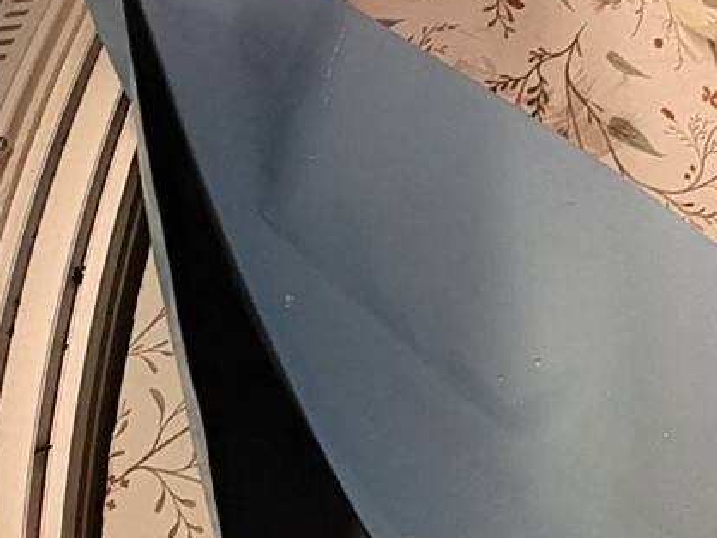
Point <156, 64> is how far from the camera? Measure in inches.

Roughly 9.9 in.

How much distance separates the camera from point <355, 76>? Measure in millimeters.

Maybe 259 mm.

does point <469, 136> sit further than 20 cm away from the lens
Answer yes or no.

yes

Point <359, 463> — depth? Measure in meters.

Point <359, 463> sits about 0.202 m away.

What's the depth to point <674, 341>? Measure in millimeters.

222 mm, roughly.

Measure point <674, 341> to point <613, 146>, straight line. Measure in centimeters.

I get 9.6 cm.

